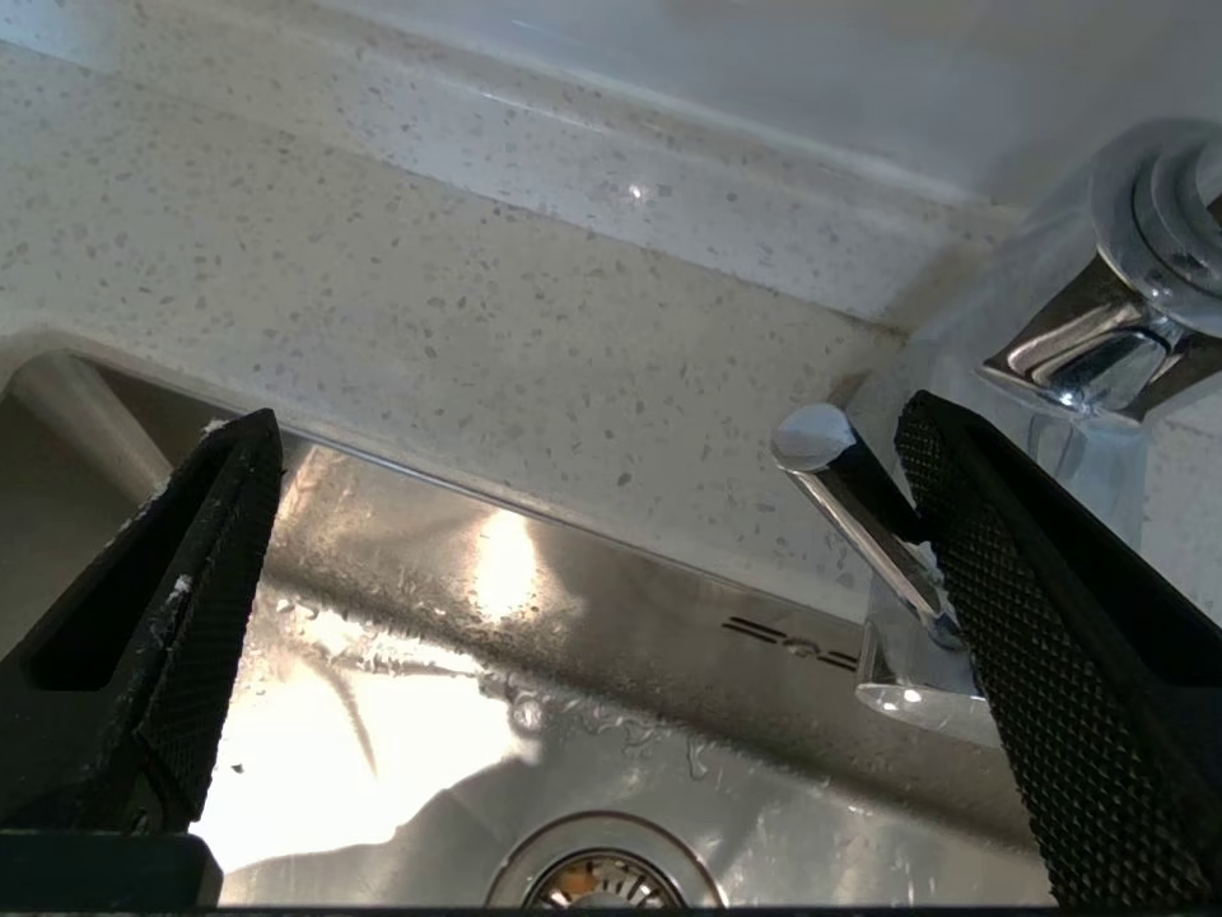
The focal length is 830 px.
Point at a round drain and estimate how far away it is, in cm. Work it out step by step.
Position in the image: (602, 861)
Endpoints: (505, 861), (695, 861)
Size in pixels = 695 - 505 = 190 px
Real size ~ 9.9 cm
Distance from the camera = focal length * real size / size in pixels = 830 * 9.9 / 190 = 43.2 cm
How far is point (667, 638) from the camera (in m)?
0.327
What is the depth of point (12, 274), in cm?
25.5
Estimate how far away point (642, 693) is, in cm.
41.3
